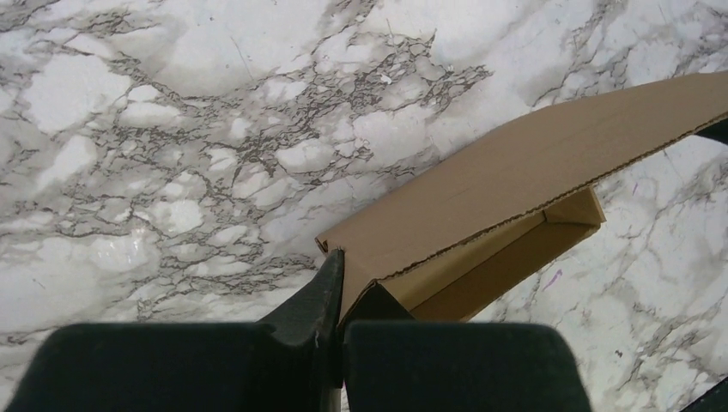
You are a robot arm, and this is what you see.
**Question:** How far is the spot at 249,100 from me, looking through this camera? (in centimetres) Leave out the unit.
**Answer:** 25.2

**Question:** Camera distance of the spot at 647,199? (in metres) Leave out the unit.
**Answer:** 0.350

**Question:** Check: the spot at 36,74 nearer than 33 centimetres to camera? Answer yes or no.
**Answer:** Yes.

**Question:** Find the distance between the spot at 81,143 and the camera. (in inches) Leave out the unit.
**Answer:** 8.9

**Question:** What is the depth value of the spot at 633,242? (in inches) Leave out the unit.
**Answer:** 13.6

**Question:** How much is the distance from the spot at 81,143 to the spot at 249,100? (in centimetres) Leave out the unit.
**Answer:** 10.5

